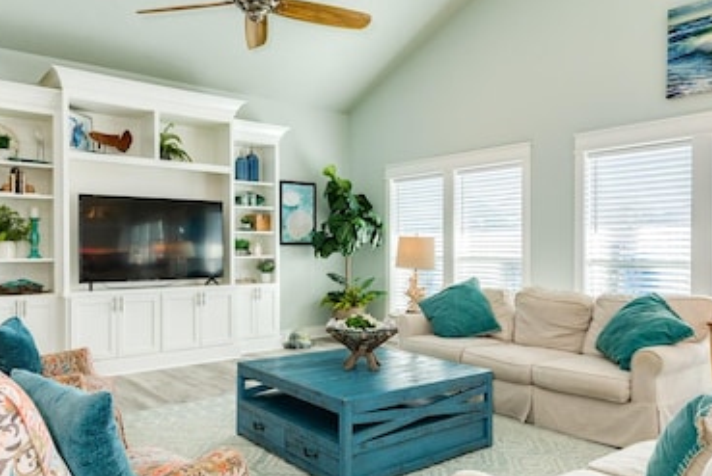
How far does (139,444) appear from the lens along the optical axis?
3366mm

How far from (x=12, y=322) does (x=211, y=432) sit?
1.47 metres

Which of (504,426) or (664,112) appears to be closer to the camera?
(504,426)

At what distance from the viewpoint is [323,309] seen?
24.0ft

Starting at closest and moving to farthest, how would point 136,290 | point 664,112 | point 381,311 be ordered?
point 664,112 → point 136,290 → point 381,311

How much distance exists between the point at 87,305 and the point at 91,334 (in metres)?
0.26

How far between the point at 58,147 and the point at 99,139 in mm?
423

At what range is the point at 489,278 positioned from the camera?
5.80 meters

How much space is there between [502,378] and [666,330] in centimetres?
106

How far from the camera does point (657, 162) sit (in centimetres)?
458

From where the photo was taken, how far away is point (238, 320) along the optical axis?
6164mm

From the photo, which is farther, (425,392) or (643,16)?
(643,16)

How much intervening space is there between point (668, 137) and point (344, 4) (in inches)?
118

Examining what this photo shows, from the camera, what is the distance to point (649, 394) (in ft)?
10.8

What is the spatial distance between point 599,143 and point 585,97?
0.43 meters

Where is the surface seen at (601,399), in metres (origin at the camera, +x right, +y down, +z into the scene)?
(1.47, 0.97, 3.46)

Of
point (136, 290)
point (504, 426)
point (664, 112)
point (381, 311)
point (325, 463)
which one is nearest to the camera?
point (325, 463)

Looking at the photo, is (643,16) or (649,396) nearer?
(649,396)

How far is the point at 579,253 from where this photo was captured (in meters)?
5.01

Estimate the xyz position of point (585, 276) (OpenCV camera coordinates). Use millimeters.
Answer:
(1966, 336, 4984)

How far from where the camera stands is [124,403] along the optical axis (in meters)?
4.23

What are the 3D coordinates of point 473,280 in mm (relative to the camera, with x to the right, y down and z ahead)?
(1000, 366, 4930)

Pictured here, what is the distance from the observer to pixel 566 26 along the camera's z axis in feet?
16.7
